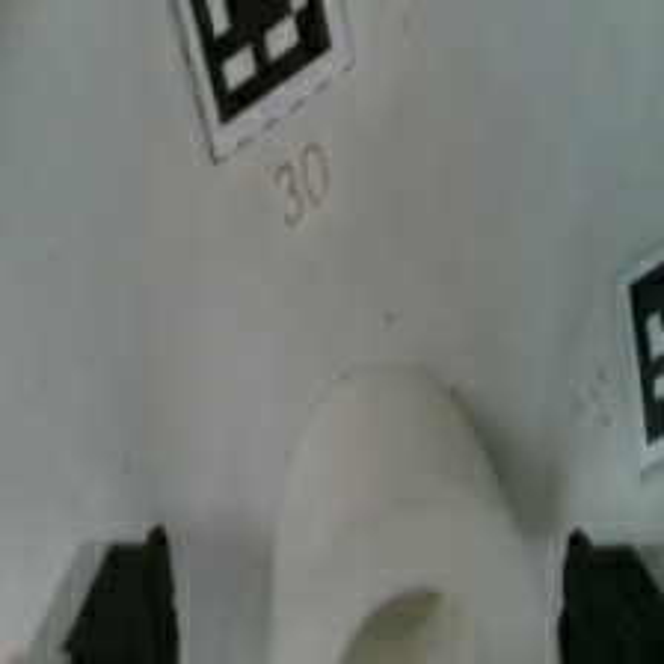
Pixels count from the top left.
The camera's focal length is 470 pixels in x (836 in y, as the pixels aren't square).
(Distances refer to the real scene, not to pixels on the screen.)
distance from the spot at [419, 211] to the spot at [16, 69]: 6.7 cm.
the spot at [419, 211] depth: 8.2 cm.
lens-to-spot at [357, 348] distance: 8.6 cm.
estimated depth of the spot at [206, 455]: 8.7 cm.
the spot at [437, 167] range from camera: 8.2 cm.
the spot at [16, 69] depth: 7.5 cm.
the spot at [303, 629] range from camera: 6.4 cm.
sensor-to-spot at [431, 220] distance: 8.3 cm.
